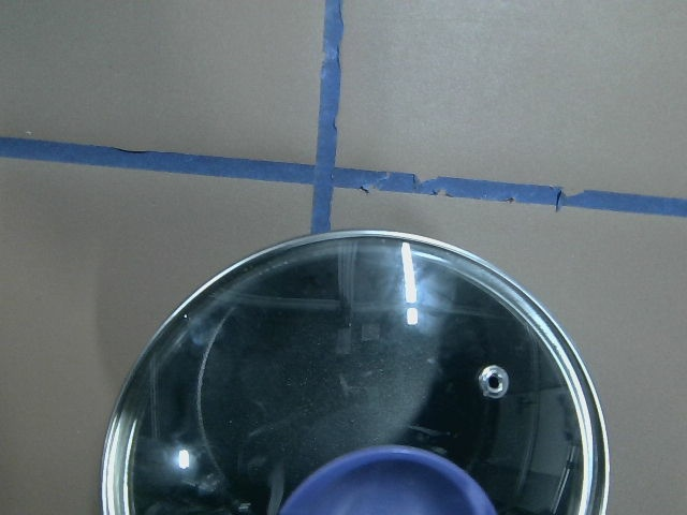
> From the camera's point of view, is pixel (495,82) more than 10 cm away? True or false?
True.
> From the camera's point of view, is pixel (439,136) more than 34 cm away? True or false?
False.
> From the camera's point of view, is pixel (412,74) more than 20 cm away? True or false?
True.
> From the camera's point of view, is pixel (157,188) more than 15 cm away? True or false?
True.
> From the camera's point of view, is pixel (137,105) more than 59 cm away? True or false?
False.
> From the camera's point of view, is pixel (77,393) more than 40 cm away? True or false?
False.
